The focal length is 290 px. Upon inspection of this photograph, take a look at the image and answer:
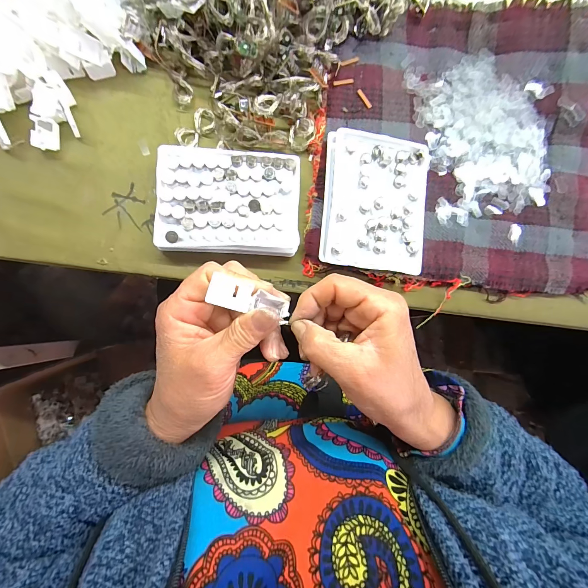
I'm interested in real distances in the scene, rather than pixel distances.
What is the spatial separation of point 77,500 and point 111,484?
0.029 metres

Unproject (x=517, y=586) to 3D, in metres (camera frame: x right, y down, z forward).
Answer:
(0.109, 0.143, 0.143)

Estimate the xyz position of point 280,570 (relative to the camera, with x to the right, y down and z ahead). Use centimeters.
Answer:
(-0.8, 16.3, 17.4)

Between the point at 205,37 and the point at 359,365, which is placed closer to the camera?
the point at 359,365

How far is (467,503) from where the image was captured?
18.6 cm

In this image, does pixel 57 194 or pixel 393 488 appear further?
pixel 57 194

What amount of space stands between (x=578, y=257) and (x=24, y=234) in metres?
0.555

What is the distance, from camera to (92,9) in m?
0.249

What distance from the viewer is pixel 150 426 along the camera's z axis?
203 mm

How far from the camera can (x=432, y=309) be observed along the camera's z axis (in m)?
0.304

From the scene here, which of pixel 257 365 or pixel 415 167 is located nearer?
pixel 415 167

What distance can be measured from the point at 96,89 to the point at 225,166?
0.509 feet

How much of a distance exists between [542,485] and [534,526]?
0.058 m

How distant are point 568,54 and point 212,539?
0.532 m

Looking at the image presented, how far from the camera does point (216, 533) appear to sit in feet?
0.620

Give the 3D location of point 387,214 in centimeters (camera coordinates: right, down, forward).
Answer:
(8.9, -7.6, 27.7)

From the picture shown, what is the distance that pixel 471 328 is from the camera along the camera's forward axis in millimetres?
1013

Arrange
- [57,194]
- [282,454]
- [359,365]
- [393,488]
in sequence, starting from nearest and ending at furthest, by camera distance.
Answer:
1. [359,365]
2. [393,488]
3. [282,454]
4. [57,194]

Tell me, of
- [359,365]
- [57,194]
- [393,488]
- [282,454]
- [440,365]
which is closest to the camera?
[359,365]

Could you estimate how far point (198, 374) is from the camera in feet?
0.593

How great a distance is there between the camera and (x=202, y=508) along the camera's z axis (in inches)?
7.89

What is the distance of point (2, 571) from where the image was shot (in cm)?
19.7

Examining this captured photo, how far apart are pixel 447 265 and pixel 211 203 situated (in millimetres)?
238
